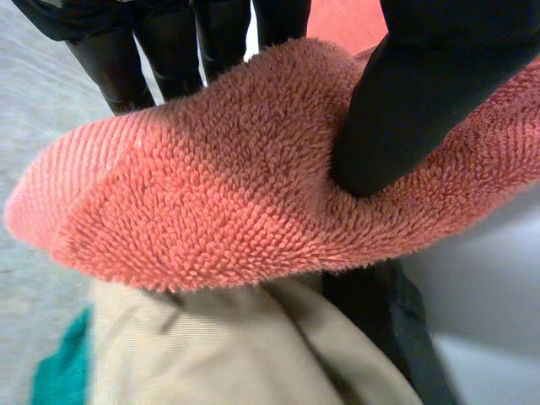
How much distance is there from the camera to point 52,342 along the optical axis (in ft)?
1.435

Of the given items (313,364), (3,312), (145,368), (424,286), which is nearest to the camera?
(313,364)

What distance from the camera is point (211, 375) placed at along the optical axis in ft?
0.345

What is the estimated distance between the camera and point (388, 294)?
0.133 metres

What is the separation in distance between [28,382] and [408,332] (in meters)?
0.502

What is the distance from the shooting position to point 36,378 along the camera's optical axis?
0.299m

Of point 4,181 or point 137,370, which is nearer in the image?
point 137,370

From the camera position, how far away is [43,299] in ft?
1.421

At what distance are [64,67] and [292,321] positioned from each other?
1.675 ft

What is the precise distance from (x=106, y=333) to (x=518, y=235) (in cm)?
17.7

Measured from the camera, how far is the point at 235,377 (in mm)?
100

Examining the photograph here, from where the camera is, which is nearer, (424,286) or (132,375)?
(132,375)

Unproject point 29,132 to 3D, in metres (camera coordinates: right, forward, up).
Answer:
(-0.318, 0.433, 0.096)

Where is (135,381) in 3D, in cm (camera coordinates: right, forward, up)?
(-5.1, 12.3, -6.6)

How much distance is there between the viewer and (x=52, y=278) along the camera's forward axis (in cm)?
44.1

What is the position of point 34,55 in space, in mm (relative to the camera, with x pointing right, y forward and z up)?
(-317, 439, 201)

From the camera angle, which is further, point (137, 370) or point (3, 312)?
point (3, 312)

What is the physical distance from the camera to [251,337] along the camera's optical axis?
108mm

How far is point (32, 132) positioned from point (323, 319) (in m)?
0.481

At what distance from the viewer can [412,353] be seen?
4.50 inches

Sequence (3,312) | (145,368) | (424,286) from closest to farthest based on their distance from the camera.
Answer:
(145,368), (424,286), (3,312)

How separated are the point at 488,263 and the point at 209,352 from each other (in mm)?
120
